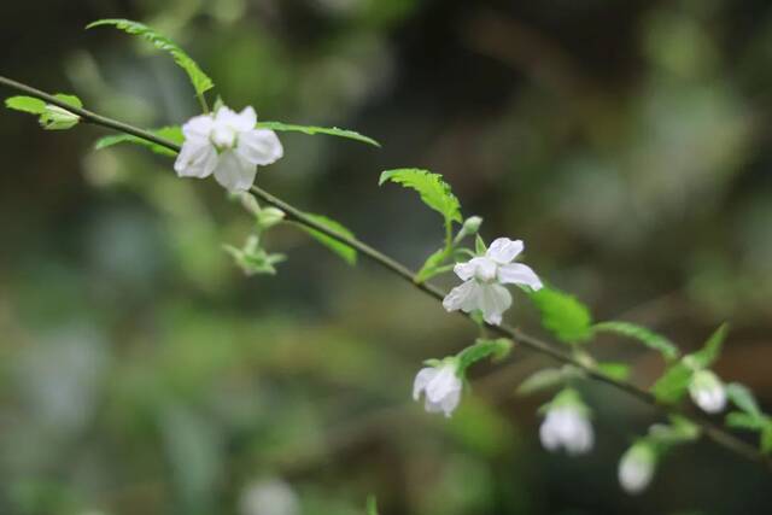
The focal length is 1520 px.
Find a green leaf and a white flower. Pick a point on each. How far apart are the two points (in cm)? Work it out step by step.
Green leaf: at (317, 130), depth ≈ 42.4 cm
White flower: at (227, 148), depth ≈ 43.4 cm
Gap across the image ≈ 2.7 cm
Depth gap = 43.4 − 42.4 = 1.0 cm
Straight-line distance = √(gap across the image² + depth gap²) = √(2.7² + 1.0²) = 2.9 cm
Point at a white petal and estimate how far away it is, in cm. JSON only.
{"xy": [259, 146], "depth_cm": 43.5}
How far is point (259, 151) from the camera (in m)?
0.435
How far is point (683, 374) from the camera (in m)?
0.514
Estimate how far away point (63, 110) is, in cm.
44.1
